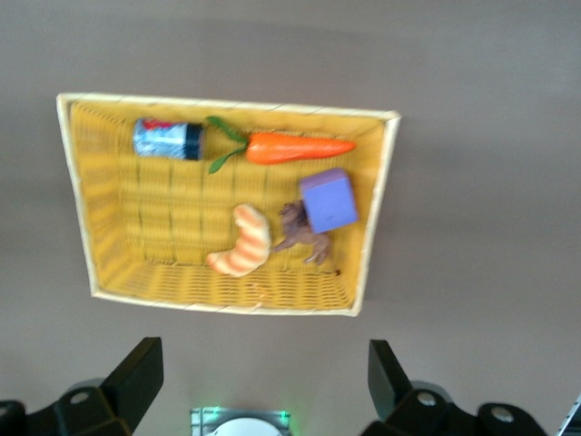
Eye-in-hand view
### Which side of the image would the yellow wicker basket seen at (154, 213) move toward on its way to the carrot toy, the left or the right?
Right.

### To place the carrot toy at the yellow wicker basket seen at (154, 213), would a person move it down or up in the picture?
Down.

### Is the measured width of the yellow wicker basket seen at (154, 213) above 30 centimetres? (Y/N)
Y.

